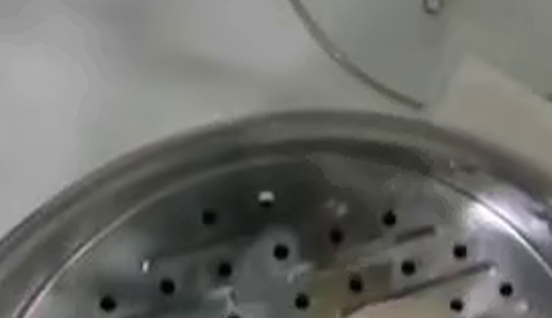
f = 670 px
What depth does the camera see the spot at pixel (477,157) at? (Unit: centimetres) 23.9 centimetres
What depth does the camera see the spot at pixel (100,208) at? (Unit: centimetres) 25.6 centimetres
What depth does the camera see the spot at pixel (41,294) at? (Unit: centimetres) 26.3 centimetres
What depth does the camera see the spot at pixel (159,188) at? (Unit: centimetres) 27.5 centimetres
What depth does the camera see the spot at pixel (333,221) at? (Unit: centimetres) 28.5 centimetres
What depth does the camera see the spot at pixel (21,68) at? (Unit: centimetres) 45.5 centimetres
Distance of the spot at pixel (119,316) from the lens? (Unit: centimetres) 28.2 centimetres
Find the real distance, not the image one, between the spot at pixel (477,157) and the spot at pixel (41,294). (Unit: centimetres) 17.1 centimetres
